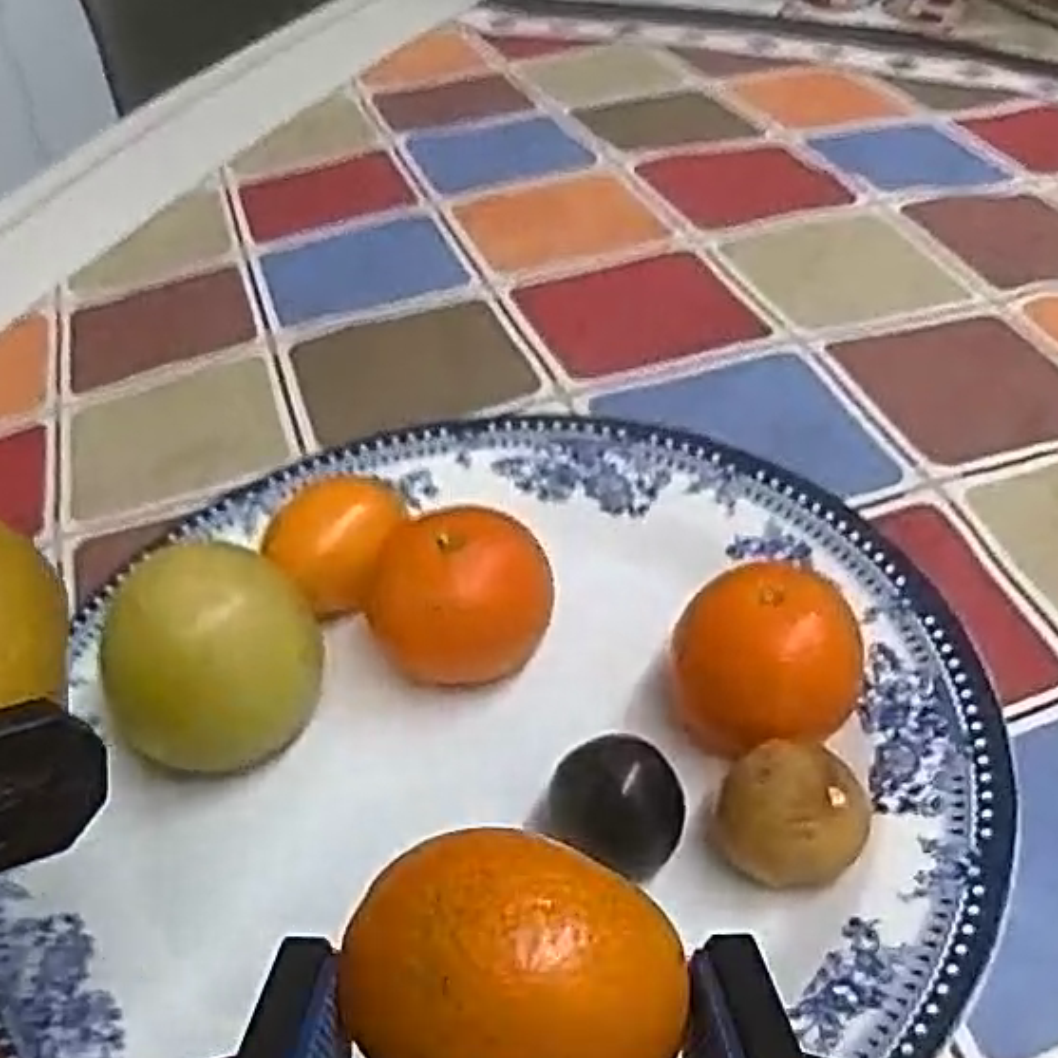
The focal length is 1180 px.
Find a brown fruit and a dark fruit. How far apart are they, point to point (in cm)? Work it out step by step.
Brown fruit: at (787, 817), depth ≈ 20.4 cm
Dark fruit: at (618, 800), depth ≈ 21.4 cm
Gap across the image ≈ 3.0 cm
Depth gap = 21.4 - 20.4 = 1.0 cm
Distance = √(gap across the image² + depth gap²) = √(3.0² + 1.0²) = 3.2 cm
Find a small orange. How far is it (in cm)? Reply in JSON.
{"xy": [513, 979], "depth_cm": 10.7}
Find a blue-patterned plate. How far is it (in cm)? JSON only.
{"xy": [122, 954], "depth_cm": 21.8}
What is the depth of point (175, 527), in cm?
29.3
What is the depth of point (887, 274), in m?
0.369
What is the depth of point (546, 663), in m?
0.262
